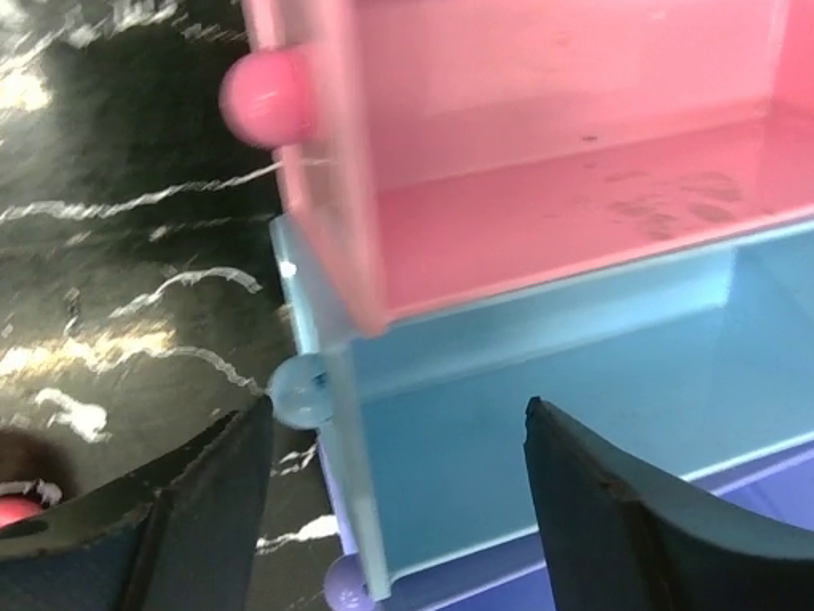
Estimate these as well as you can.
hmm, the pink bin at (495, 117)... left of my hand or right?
right

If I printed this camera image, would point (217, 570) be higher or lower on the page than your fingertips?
lower

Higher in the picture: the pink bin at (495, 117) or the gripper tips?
the pink bin at (495, 117)

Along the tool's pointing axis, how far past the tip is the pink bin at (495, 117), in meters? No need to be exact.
about 0.08 meters

